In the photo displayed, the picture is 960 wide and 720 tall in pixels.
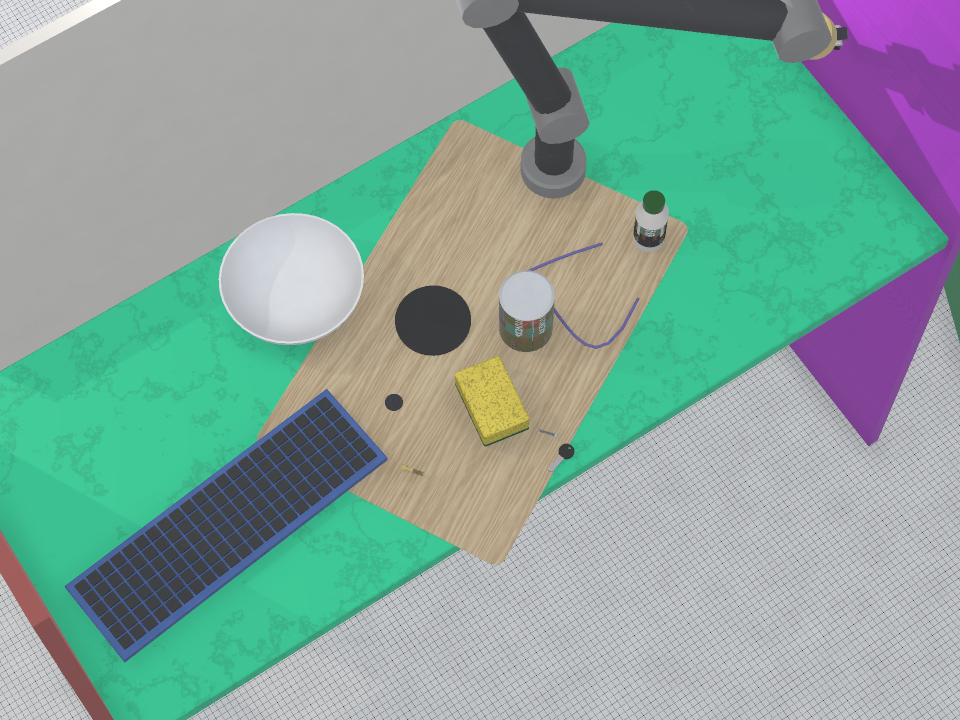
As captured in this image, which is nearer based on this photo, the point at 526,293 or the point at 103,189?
the point at 526,293

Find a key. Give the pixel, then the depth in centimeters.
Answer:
[562, 455], 291.3 centimeters

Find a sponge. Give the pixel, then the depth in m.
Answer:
(492, 401), 2.909 m

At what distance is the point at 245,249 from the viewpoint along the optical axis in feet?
9.855

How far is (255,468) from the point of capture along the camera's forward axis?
2893 mm

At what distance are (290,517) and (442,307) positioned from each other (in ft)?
1.208

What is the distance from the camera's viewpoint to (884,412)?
3.606 meters

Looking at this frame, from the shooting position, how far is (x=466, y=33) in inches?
132.91

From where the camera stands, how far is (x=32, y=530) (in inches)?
113.33

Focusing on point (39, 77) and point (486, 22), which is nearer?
point (486, 22)

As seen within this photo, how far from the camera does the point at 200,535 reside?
2.855 metres

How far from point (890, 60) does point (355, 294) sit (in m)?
0.785

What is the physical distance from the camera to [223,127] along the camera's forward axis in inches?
125.25

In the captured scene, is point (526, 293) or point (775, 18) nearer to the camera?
point (775, 18)

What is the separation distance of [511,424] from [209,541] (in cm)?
42.6

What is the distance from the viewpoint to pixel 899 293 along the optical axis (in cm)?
329.0

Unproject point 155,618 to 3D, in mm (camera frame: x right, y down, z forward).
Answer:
(-418, 333, 2813)

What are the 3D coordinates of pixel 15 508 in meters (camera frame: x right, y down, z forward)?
(-0.615, 0.197, 2.891)

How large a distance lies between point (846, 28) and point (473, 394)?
0.690 meters
